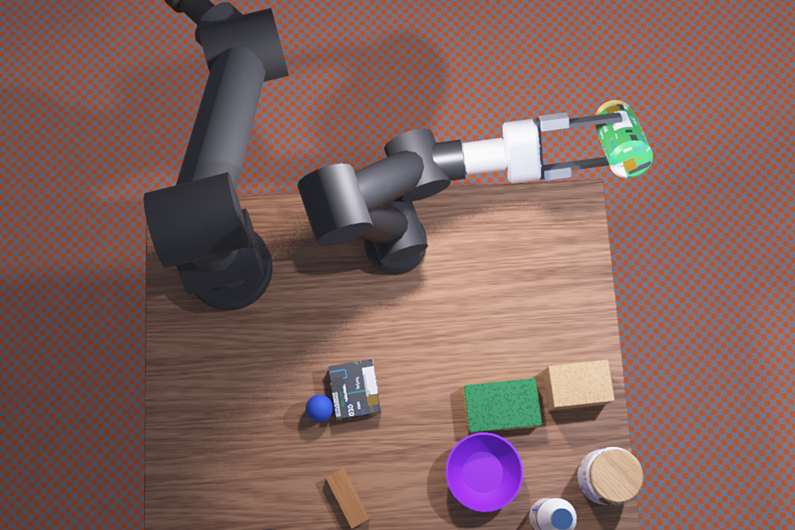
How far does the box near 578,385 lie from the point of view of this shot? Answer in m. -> 1.50
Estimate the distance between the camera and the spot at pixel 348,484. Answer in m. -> 1.51
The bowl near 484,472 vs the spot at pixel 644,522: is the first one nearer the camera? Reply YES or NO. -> YES.
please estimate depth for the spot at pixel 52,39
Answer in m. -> 2.39
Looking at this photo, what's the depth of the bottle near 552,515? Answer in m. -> 1.39
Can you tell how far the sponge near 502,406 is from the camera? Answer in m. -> 1.53
